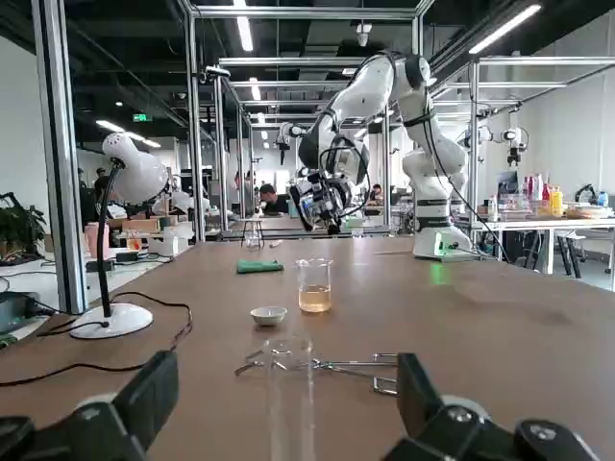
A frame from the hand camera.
Measured from the camera, point 540,434 is 3.4 in away.
The range from the camera to point 599,359 is 19.9 in.
Comparing point 141,374 with point 26,348, the nearer to the camera is point 141,374.
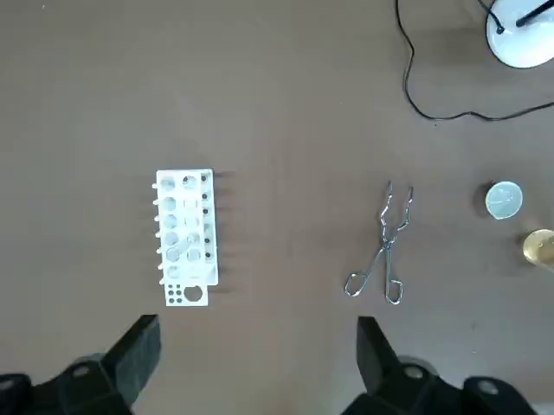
Measured from the camera, the test tube rack at 184,237 is 21.2 in away.
The range from the camera to point 502,78 is 22.8 in.
Comparing point 113,356 with point 193,37, the nearer to the camera is point 113,356.
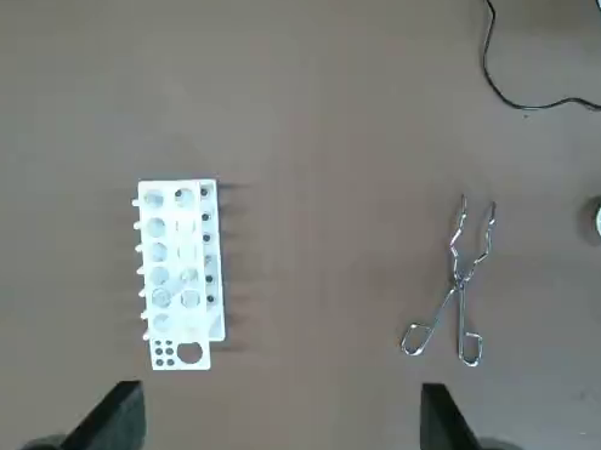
Measured from the camera, the test-tube rack at 177,275 is 21.5 in away.
The range from the camera to point 311,357 is 25.6 in.
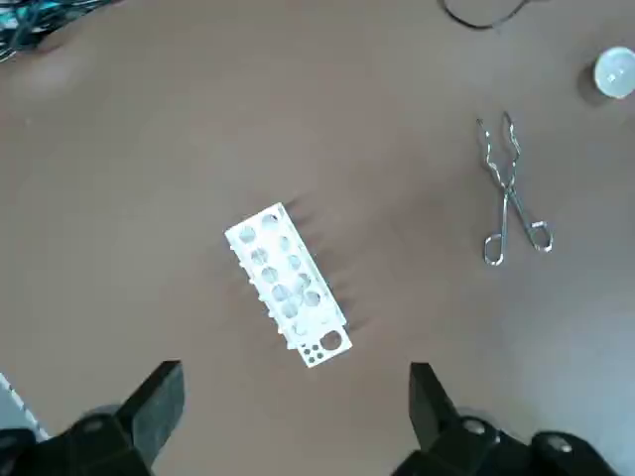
Measured from the camera, the test-tube rack at 288,286 is 20.6 in away.
The range from the camera to point 281,189 is 23.4 in.
